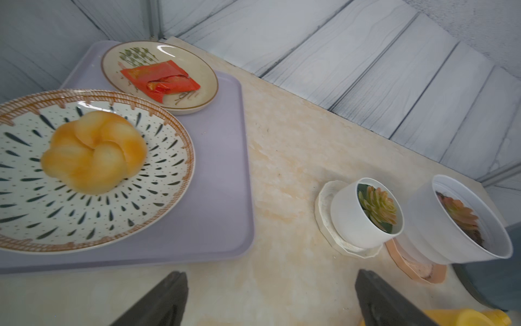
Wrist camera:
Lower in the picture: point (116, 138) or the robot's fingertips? In the picture, the robot's fingertips appear lower than point (116, 138).
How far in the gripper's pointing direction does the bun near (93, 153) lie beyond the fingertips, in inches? Estimated 5.1 inches.
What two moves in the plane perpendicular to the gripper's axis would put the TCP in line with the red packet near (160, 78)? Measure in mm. Go 188 millimetres to the left and 82 millimetres up.
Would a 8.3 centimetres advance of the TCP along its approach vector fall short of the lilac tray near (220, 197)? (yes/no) yes
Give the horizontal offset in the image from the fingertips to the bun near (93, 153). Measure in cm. Just about 19.5 centimetres to the left.
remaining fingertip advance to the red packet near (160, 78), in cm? About 29.6 centimetres, forward only.
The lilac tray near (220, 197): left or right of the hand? Left.
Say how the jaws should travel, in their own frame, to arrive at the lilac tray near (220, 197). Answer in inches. The hand-frame displacement from the fingertips to the lilac tray near (220, 197) is 2.6 inches to the left, 2.4 inches down and 6.3 inches forward.
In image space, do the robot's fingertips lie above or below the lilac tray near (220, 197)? In the photo, the robot's fingertips are below the lilac tray near (220, 197).
